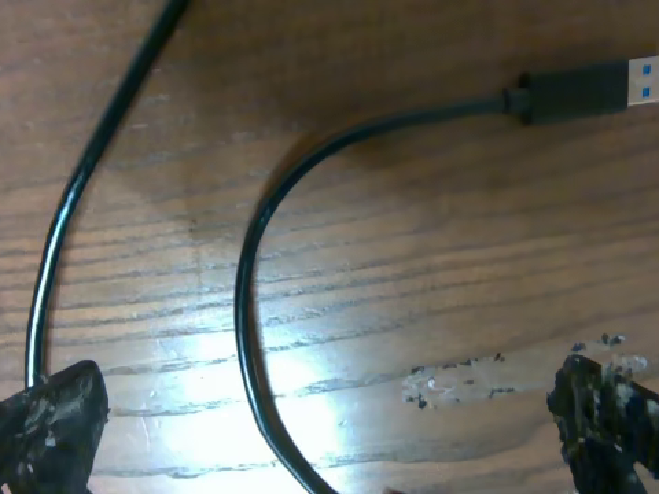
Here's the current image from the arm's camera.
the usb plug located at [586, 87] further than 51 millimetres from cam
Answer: yep
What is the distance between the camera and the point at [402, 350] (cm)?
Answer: 14.8 centimetres
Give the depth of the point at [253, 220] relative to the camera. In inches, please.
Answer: 5.4 inches
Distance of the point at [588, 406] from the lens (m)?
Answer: 0.084 metres
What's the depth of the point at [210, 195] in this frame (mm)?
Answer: 135 millimetres
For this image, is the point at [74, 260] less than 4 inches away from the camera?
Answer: nope
